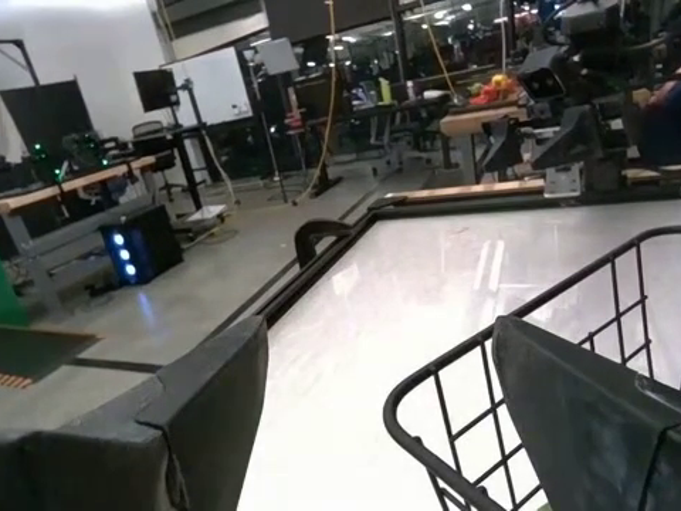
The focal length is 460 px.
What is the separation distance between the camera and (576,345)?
87 mm

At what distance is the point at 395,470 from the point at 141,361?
2360mm

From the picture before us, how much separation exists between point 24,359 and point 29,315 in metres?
0.75

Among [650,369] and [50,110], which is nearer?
[650,369]

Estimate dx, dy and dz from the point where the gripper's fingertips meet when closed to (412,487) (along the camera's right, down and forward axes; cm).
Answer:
(3.7, 13.1, 18.6)

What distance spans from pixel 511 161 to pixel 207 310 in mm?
2510

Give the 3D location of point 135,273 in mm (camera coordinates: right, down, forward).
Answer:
(-1556, 135, 3463)

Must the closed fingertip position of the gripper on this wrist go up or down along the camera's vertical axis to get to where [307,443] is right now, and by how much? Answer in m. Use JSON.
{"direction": "down", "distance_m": 0.126}

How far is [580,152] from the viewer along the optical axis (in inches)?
19.96

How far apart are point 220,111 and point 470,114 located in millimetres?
3271

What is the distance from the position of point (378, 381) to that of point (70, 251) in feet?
11.61

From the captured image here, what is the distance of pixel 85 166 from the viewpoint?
3.50 meters

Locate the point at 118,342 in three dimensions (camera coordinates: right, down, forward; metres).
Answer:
(-1.282, 0.504, 2.624)

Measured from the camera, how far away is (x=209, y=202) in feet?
17.74

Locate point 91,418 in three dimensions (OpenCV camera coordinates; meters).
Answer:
(-0.033, 0.022, 0.060)

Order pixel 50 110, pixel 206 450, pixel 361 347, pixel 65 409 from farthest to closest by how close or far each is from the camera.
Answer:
pixel 50 110 > pixel 65 409 > pixel 361 347 > pixel 206 450

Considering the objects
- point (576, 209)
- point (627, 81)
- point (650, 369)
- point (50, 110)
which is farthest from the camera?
point (50, 110)

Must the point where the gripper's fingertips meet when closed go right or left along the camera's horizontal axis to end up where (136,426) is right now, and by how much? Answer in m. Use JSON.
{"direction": "left", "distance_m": 0.036}

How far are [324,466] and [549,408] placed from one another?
280 mm

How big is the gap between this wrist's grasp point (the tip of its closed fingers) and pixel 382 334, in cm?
37.8

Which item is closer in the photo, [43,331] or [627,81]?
[627,81]

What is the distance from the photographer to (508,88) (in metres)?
2.32

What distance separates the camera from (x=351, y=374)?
42.8 cm

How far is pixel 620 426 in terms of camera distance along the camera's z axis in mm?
65

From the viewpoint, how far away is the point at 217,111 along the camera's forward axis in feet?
15.29

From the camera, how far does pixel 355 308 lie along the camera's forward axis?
54.5 centimetres

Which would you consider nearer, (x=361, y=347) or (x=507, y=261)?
(x=361, y=347)
